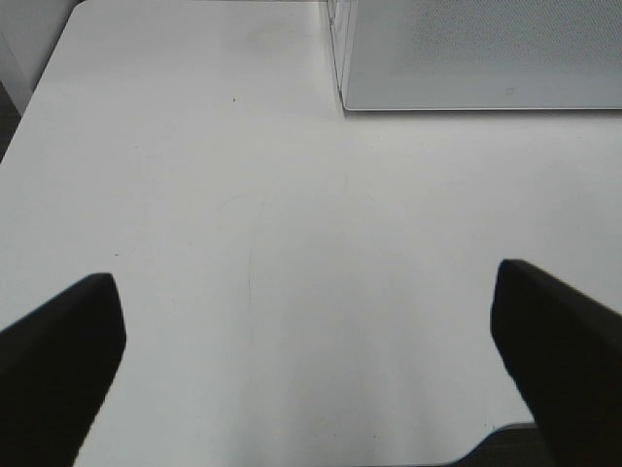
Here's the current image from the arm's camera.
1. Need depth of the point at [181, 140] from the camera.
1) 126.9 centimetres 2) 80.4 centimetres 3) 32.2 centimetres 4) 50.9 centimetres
4) 50.9 centimetres
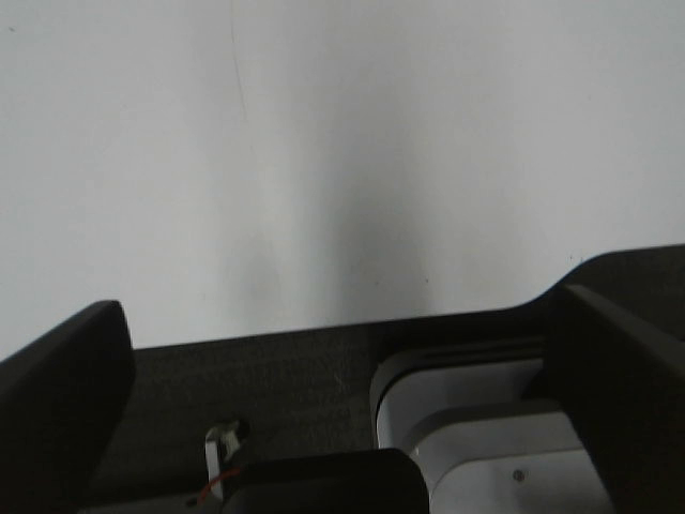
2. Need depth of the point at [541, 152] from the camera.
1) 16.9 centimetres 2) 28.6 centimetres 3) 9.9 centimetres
2) 28.6 centimetres
